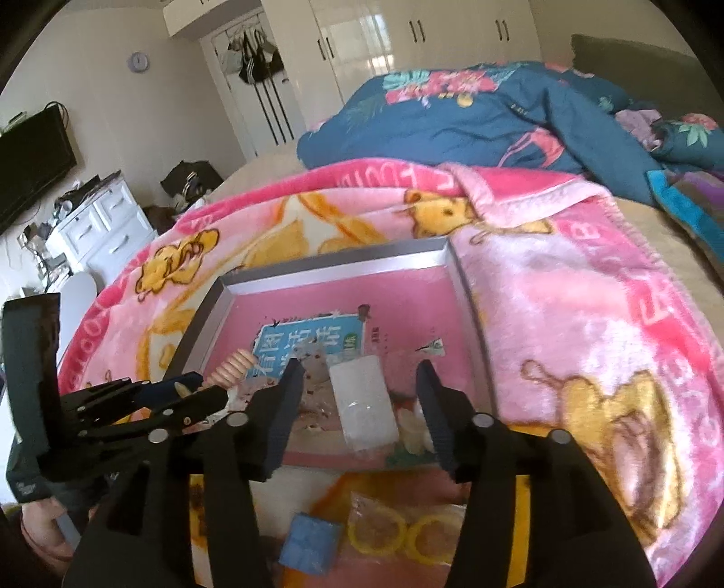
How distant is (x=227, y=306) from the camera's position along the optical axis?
0.35m

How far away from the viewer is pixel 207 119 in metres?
2.15

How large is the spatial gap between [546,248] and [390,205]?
0.24 metres

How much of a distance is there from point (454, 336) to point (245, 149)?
3.53 metres

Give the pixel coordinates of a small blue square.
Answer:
[311,542]

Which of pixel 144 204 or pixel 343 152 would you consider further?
pixel 144 204

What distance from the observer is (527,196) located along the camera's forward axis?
331 mm

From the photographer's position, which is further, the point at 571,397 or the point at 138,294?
the point at 138,294

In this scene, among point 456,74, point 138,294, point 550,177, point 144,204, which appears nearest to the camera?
point 550,177

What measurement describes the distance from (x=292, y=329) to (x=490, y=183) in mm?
345

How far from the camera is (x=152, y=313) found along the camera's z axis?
0.39 m

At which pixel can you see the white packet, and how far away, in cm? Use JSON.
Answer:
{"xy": [367, 398], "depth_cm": 19.6}

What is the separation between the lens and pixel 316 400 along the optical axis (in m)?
0.20

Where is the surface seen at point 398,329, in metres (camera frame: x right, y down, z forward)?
(0.037, 0.030, 0.262)

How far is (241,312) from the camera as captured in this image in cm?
34.0

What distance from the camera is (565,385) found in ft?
0.56

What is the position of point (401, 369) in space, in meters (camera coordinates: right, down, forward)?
(0.035, 0.061, 0.228)

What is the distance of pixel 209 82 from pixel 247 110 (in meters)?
0.63

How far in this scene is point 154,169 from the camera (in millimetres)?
1585
